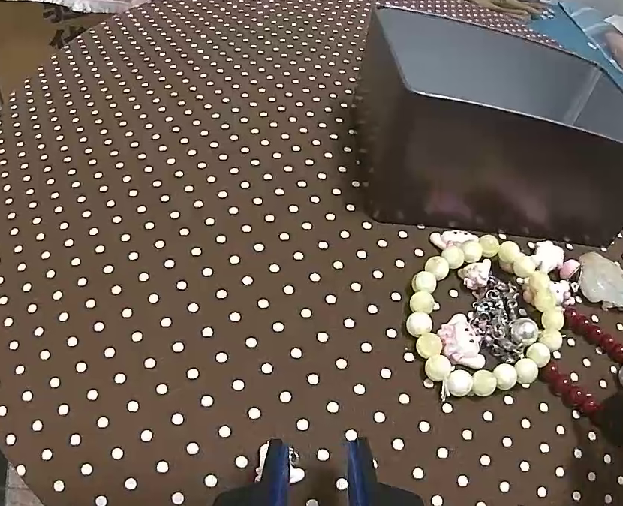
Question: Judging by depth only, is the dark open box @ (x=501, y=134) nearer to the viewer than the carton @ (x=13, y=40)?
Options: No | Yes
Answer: Yes

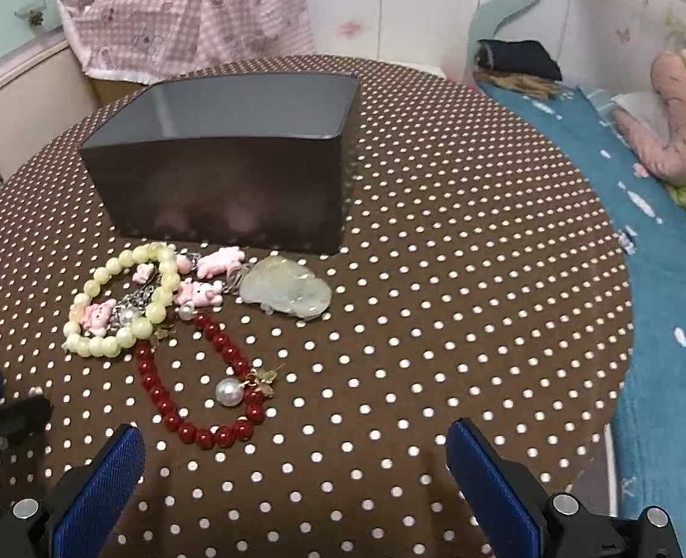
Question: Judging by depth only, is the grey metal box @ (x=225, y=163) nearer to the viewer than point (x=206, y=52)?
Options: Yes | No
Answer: Yes

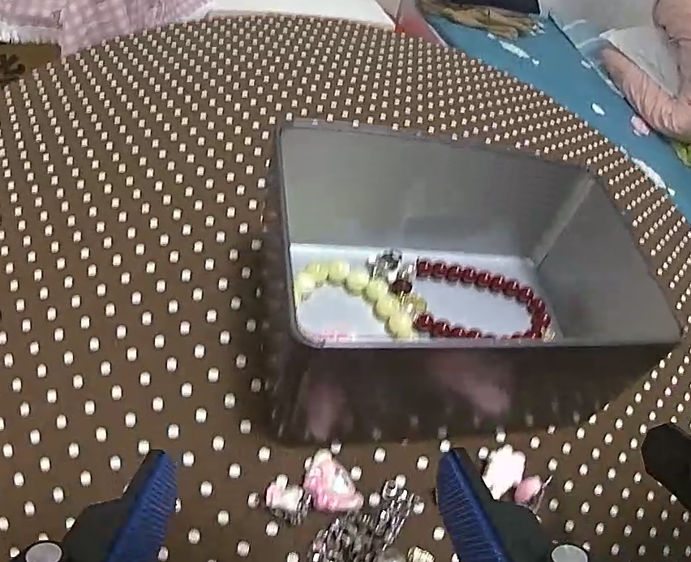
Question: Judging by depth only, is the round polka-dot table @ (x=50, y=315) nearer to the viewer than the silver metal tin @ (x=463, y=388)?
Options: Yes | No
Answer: No

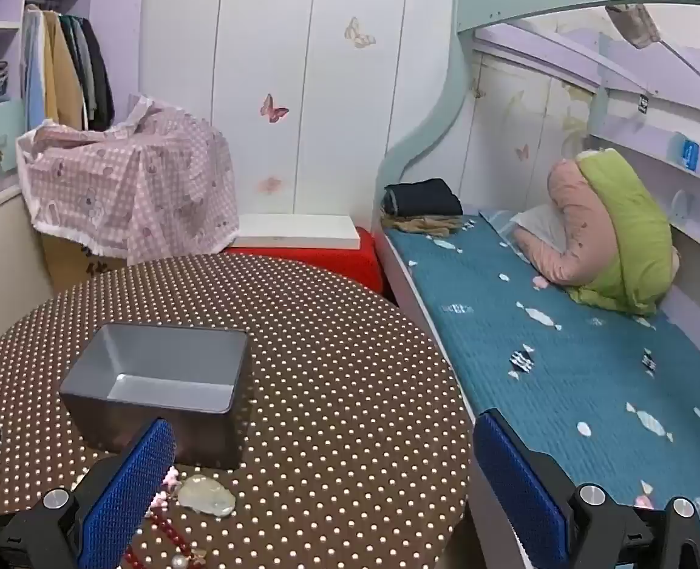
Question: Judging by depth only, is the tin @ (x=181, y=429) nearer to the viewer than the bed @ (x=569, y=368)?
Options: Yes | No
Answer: Yes

